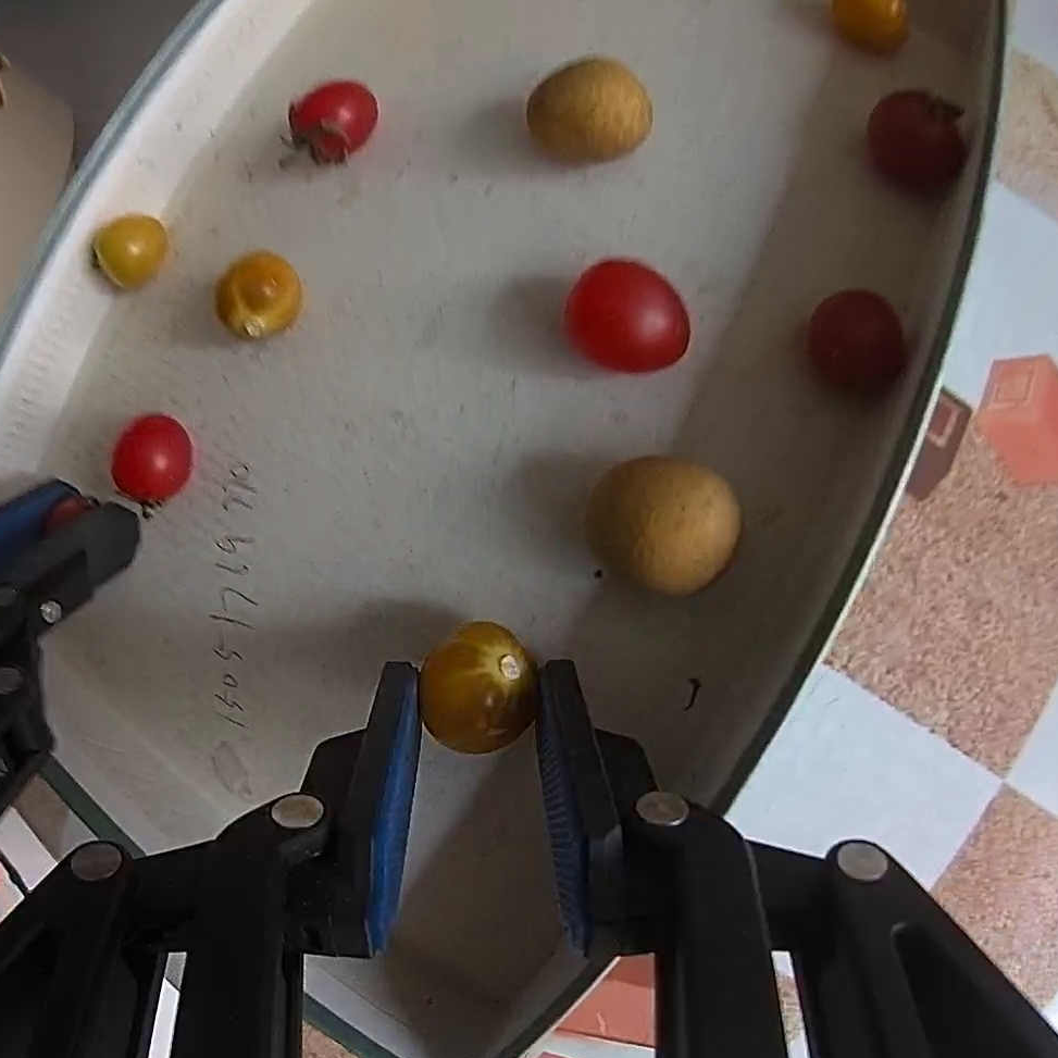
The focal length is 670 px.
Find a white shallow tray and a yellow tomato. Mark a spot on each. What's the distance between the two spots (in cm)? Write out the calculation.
White shallow tray: pixel (402, 458), depth ≈ 14.4 cm
Yellow tomato: pixel (475, 679), depth ≈ 11.5 cm
Offset in the image plane ≈ 4.4 cm
Depth offset = 14.4 - 11.5 = 2.9 cm
Distance = √(offset in the image plane² + depth offset²) = √(4.4² + 2.9²) = 5.3 cm
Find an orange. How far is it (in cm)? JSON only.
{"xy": [868, 11], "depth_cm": 10.9}
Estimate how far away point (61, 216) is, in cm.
15.2
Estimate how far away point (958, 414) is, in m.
0.114
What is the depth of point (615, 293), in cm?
11.6
